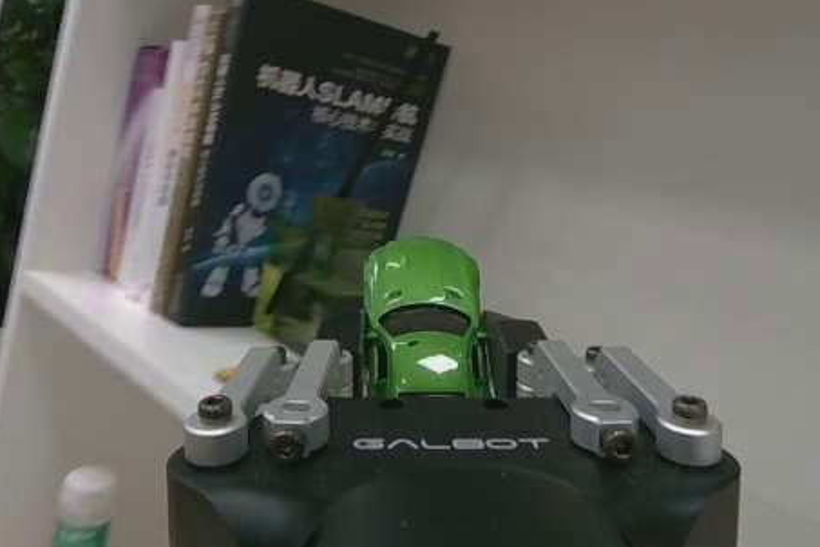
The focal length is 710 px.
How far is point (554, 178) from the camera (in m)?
0.546
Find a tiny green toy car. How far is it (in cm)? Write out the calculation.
Pixel: (422, 281)
Edge pixels: (366, 317), (482, 317)
Span in the image = 482 - 366 = 116 px
True span ≈ 3.2 cm
Depth = focal length × true span / span in the image = 710 × 3.2 / 116 = 19.6 cm
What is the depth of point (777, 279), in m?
0.430
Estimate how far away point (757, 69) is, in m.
0.448
